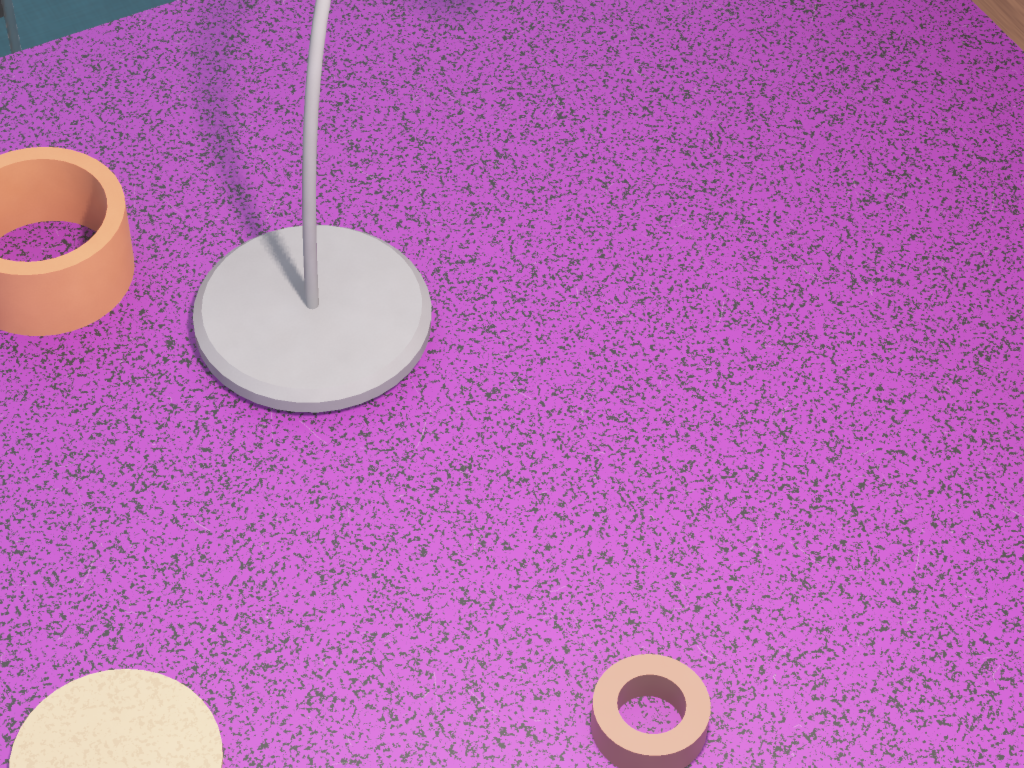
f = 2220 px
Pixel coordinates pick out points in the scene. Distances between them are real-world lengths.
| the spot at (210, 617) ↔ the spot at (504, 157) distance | 34.9 centimeters |
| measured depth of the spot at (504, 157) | 128.0 centimeters |
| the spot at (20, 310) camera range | 116.9 centimeters |
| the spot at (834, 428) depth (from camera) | 115.8 centimeters |
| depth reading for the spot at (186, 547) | 109.9 centimeters |
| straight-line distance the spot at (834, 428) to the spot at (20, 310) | 43.1 centimeters |
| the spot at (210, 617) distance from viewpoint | 107.3 centimeters |
